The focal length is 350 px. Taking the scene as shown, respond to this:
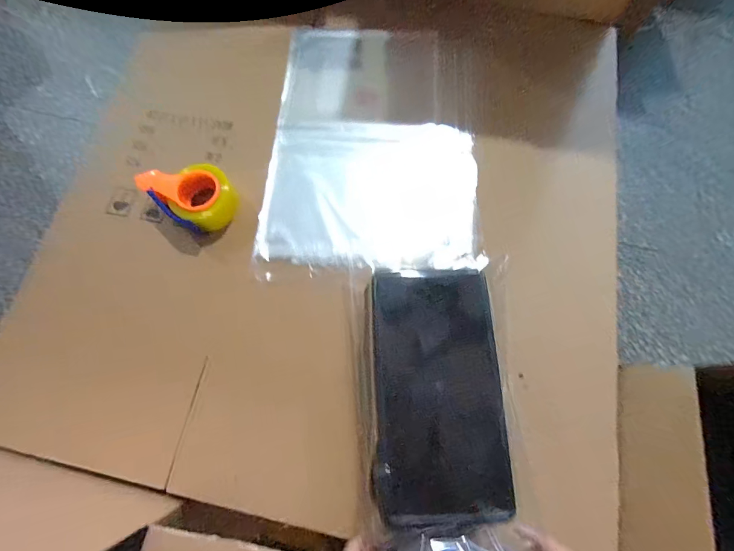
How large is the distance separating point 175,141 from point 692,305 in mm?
1715

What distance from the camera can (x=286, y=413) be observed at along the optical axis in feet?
2.006

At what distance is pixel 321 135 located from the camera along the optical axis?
2.307 ft

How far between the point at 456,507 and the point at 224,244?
554mm

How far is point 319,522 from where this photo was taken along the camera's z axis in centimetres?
56.2

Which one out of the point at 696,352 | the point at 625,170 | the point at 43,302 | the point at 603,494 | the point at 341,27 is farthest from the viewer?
the point at 625,170

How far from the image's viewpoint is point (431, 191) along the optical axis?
2.178 feet

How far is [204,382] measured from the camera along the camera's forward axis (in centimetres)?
57.8

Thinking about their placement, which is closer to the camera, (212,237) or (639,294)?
(212,237)

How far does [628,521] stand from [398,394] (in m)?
0.398

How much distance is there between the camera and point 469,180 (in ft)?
2.146

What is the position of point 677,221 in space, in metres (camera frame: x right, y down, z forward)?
(1.203, -0.209, 1.340)

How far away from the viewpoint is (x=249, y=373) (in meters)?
0.609

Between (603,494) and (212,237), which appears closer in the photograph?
(603,494)

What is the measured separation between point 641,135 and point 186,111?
1.739 meters

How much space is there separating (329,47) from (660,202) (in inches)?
54.41

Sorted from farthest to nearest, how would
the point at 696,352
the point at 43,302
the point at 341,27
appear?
the point at 696,352, the point at 341,27, the point at 43,302

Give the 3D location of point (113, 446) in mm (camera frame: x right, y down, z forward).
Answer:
(-489, 329, 666)

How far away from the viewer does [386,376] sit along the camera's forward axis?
1.457 feet

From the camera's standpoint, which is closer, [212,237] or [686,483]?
[686,483]

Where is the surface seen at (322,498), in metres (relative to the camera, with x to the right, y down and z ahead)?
(-0.074, 0.369, 0.574)

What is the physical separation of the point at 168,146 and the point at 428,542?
80.5cm

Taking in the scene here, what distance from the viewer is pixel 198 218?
604 millimetres
